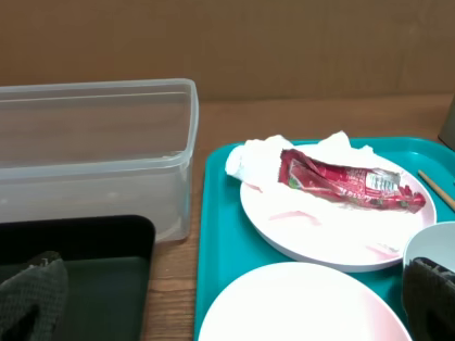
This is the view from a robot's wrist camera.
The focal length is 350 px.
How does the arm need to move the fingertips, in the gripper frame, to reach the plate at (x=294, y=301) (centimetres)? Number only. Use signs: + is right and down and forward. (3.8, 12.0, 9.1)
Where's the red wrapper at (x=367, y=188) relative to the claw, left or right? right
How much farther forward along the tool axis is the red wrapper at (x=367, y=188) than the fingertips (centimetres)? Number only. 21.5
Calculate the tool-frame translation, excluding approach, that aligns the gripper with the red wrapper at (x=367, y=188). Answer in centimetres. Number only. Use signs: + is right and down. (12.5, 11.2)
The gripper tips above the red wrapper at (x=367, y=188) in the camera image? no
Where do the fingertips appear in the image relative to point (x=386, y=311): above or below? above
